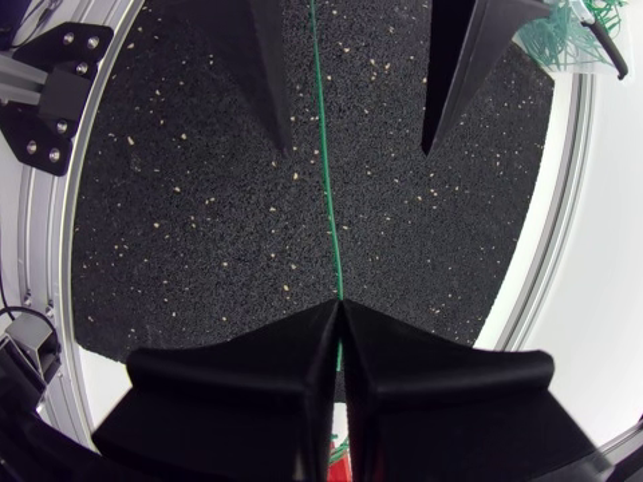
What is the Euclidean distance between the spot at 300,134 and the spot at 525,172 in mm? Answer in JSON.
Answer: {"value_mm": 341}
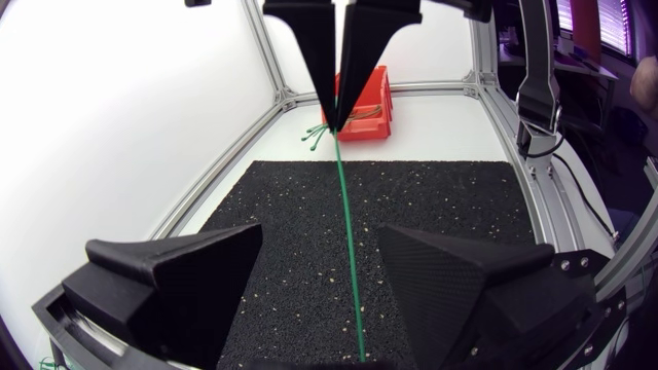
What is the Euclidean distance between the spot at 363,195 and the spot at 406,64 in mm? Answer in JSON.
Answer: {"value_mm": 504}
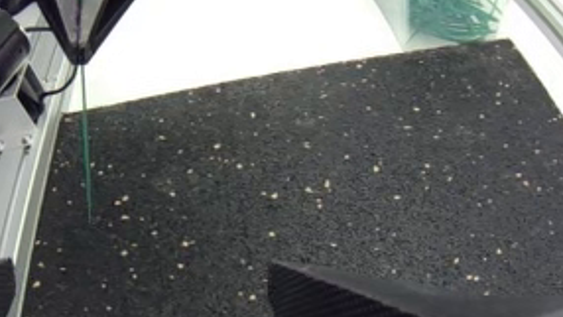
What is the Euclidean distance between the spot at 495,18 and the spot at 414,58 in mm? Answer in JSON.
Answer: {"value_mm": 128}
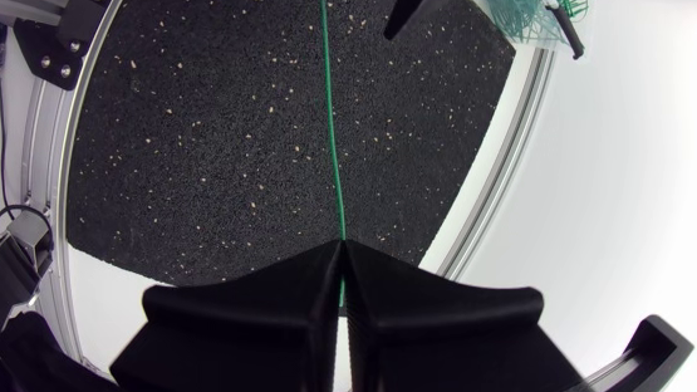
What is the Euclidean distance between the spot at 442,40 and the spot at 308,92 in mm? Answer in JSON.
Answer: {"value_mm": 224}
